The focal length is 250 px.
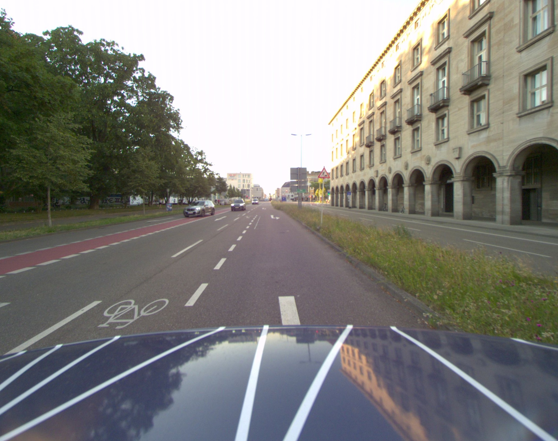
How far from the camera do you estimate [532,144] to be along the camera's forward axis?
1421 centimetres

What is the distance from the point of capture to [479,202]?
22.2 meters

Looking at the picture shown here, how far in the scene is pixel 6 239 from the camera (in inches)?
419

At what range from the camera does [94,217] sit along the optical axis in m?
22.3

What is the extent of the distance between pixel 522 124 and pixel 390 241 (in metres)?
14.0

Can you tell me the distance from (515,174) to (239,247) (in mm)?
17404

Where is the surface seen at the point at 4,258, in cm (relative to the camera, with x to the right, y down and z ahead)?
(-870, 120, 746)

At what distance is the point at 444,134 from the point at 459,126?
2479mm

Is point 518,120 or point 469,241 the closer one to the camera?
point 469,241

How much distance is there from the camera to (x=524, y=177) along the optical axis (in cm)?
1844

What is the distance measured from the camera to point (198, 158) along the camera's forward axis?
57.6 m

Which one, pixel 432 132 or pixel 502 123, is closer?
pixel 502 123

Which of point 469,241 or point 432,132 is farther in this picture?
point 432,132

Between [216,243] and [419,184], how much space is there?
28.9m

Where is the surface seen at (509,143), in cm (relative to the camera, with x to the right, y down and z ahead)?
(1396, -476, 1557)

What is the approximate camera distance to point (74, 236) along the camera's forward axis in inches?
484

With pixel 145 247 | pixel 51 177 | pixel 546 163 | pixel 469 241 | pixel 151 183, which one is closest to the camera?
pixel 145 247

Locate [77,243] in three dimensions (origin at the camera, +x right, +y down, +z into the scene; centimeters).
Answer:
(-859, 96, 1017)

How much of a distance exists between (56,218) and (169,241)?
16014mm

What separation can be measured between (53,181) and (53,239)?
3354 millimetres

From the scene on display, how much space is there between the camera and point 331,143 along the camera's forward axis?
5883 cm

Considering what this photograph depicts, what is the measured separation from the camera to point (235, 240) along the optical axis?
33.7ft

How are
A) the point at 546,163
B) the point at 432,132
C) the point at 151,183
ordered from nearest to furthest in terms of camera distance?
the point at 546,163
the point at 432,132
the point at 151,183
